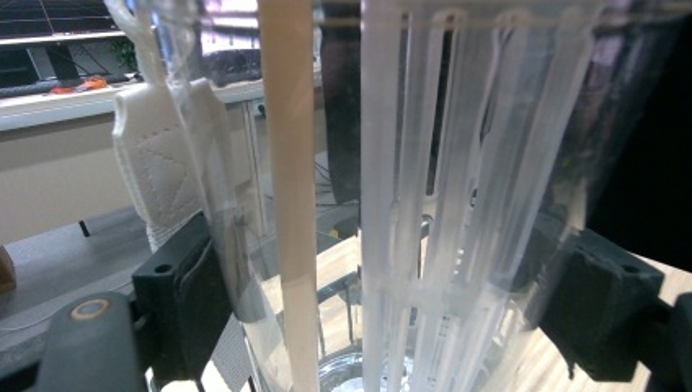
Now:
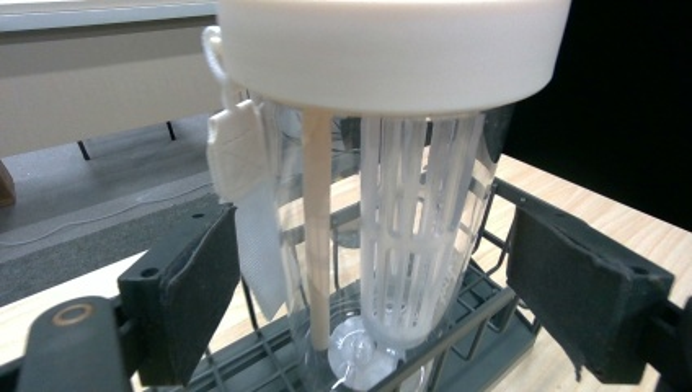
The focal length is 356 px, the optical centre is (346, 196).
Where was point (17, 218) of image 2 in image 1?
[18, 302]
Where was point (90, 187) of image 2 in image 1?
[91, 263]
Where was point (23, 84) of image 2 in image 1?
[33, 172]
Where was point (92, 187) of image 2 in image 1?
[93, 263]
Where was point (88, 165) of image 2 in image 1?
[88, 242]
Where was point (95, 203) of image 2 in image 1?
[97, 279]
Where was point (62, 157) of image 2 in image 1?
[62, 236]
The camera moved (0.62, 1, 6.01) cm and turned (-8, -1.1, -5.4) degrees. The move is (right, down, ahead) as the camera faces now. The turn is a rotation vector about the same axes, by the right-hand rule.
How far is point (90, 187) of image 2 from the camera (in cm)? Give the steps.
Same point in image 1: (91, 263)
Lens distortion: small
Without the rotation = (91, 263) rotated by (8, 1.1, 5.4) degrees = (101, 189)
Parallax in x = 101 - 90 = 11 px
Pixels from centre = 101 - 346 = -245 px
Depth = (focal length · move right - pixels from centre · move ahead) / parallax = (356 · 0.62 - (-245) · 6.01) / 11 = (220.72 - (-1472.45)) / 11 = 1693.17 / 11 = 153.9 cm
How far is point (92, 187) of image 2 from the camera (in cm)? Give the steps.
Same point in image 1: (93, 263)
Lens distortion: small
Without the rotation = (93, 263) rotated by (8, 1.1, 5.4) degrees = (103, 189)
Parallax in x = 103 - 92 = 11 px
Pixels from centre = 103 - 346 = -243 px
Depth = (focal length · move right - pixels from centre · move ahead) / parallax = (356 · 0.62 - (-243) · 6.01) / 11 = (220.72 - (-1460.43)) / 11 = 1681.15 / 11 = 152.8 cm
